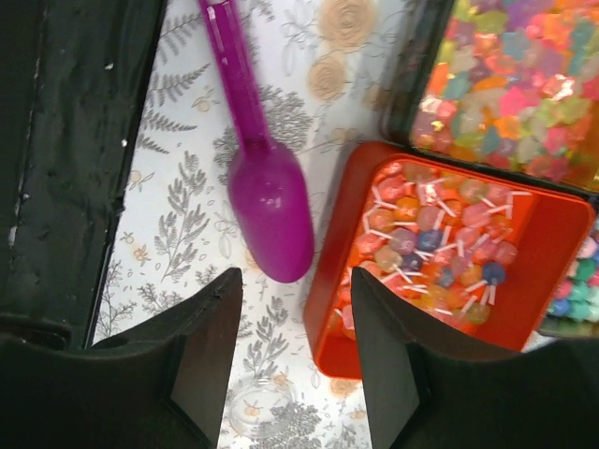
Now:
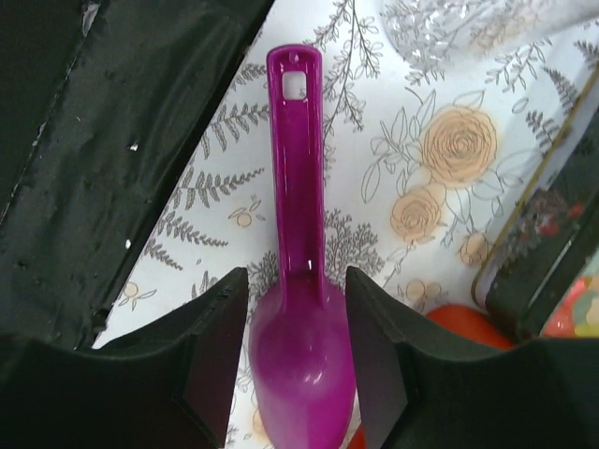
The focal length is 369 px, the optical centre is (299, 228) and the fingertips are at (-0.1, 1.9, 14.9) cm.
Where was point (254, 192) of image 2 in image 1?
[206, 83]
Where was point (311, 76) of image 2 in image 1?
out of view
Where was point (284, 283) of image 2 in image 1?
[242, 143]
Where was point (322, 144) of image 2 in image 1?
[246, 37]
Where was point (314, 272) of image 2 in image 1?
[263, 136]
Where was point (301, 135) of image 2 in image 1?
[228, 32]
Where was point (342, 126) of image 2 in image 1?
[258, 19]
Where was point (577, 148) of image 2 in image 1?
[428, 2]
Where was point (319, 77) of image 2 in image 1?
out of view
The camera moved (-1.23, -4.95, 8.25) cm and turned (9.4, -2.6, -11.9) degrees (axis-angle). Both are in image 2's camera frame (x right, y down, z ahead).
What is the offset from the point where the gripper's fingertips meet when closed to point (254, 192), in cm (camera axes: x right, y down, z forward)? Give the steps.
In image 1: (206, 83)
Lens distortion: small
Without the rotation = (206, 83) rotated by (-9.4, 2.6, 11.9) degrees = (252, 137)
Shift in y = 137 − 192 = -55 px
Pixels from centre = 137 − 228 = -91 px
Depth = (focal length × move down − pixels from centre × move ahead) / shift = (369 × (-4.95) − (-91) × 8.25) / (-55) = (-1826.55 − (-750.75)) / (-55) = -1075.8 / (-55) = 19.6 cm
Right of the camera = (x − centre x) × depth / focal length = (254 − 299) × 19.6 / 369 = -2.4 cm
Down from the camera = (y − centre y) × depth / focal length = (192 − 228) × 19.6 / 369 = -1.9 cm
From the fingertips = (right, down, depth) − fingertips = (-2.4, -1.9, 19.6) − (-0.1, 1.9, 14.9) = (-2.3, -3.8, 4.7) cm
Would the fingertips close on that exact spot? no
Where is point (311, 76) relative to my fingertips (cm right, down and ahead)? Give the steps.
In image 1: out of view, so can't triangulate
Depth by eye ≈ 16.4 cm
Right of the camera = (x − centre x) × depth / focal length = (311 − 299) × 16.4 / 369 = 0.5 cm
Down from the camera = (y − centre y) × depth / focal length = (76 − 228) × 16.4 / 369 = -6.8 cm
From the fingertips = (right, down, depth) − fingertips = (0.5, -6.8, 16.4) − (-0.1, 1.9, 14.9) = (0.6, -8.7, 1.5) cm
Would the fingertips close on that exact spot? no
